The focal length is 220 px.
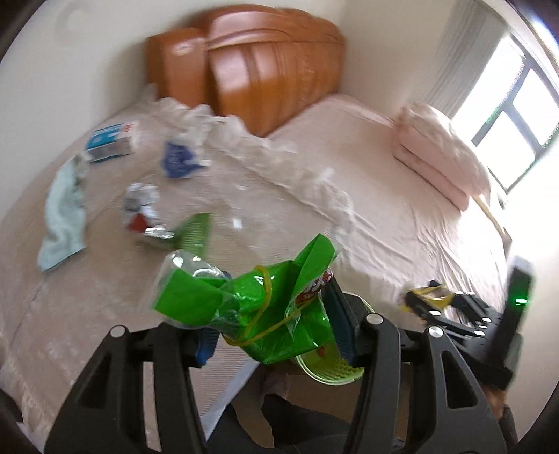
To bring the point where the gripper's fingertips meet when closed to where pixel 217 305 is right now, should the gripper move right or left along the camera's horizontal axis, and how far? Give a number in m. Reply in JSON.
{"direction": "left", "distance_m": 0.020}

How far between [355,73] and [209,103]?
4.575ft

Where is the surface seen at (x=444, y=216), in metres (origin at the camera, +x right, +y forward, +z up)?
(0.943, 0.931, 0.065)

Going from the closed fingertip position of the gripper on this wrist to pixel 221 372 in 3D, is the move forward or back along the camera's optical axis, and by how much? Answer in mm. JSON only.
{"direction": "forward", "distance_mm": 60}

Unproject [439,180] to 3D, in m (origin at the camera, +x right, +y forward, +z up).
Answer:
(0.974, 0.984, 0.283)

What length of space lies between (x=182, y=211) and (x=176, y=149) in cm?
10.1

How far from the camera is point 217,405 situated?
17.2 cm

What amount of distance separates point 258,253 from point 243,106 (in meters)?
0.568

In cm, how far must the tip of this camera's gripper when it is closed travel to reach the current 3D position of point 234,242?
15.7

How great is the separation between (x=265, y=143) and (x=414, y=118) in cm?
99.2

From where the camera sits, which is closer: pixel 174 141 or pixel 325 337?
pixel 325 337

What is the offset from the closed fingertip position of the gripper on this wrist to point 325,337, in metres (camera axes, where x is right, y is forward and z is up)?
(0.027, -0.027, -0.024)

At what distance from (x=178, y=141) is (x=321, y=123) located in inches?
38.71

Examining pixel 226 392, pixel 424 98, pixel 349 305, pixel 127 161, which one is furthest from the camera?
pixel 424 98

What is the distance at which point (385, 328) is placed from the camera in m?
0.068

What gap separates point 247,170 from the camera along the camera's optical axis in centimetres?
34.7

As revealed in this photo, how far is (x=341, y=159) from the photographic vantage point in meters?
0.930

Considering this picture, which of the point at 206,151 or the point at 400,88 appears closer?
the point at 206,151

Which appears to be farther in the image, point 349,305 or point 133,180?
point 133,180

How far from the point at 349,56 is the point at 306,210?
164.8 centimetres

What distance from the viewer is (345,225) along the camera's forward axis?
1.104 feet

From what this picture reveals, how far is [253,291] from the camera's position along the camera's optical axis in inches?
3.27

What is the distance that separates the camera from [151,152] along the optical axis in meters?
0.336

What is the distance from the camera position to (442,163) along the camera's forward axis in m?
0.893

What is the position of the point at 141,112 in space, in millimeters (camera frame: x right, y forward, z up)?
(-335, 404, 289)

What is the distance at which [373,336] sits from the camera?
6.7cm

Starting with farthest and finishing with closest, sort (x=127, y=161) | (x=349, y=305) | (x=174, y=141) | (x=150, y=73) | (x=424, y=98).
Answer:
1. (x=424, y=98)
2. (x=150, y=73)
3. (x=127, y=161)
4. (x=174, y=141)
5. (x=349, y=305)
